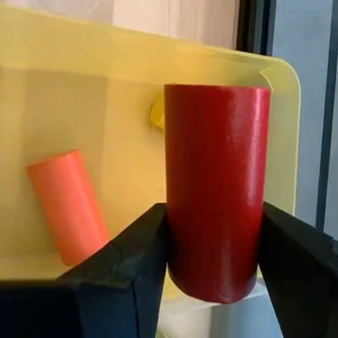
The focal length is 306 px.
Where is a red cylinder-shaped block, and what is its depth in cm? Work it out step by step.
Position in the image: (217, 178)
Opposite edges: (209, 300), (217, 85)
Apparent size = sqrt((217 - 209)^2 + (300 - 85)^2) = 215 px
Physical size ≈ 6.0 cm
Distance = focal length * physical size / apparent size = 306 * 6.0 / 215 = 8.5 cm
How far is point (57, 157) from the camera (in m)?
0.157
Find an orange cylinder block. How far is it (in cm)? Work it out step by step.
Position in the image: (70, 211)
Opposite edges: (44, 217), (96, 198)
Apparent size = sqrt((96 - 44)^2 + (217 - 198)^2) = 55 px
Physical size ≈ 2.9 cm
Distance = focal length * physical size / apparent size = 306 * 2.9 / 55 = 16.1 cm
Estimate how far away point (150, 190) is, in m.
0.213
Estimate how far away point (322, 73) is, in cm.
156.2
